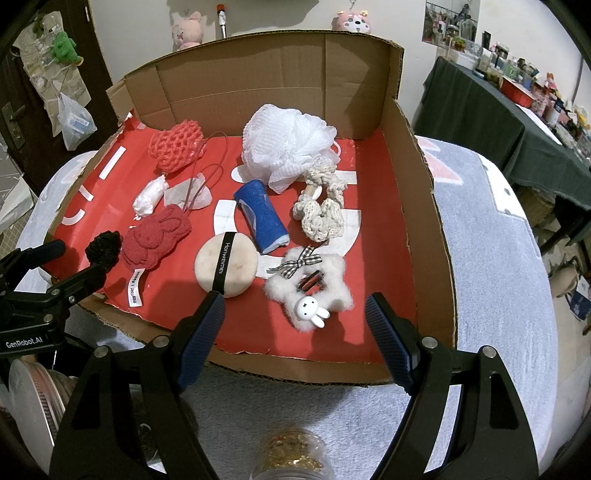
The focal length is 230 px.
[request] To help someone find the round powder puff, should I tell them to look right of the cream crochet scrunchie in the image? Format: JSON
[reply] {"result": "no"}
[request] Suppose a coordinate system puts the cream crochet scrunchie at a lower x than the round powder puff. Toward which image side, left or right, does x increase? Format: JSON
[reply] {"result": "left"}
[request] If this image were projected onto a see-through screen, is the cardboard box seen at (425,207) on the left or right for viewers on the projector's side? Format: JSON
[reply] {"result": "right"}
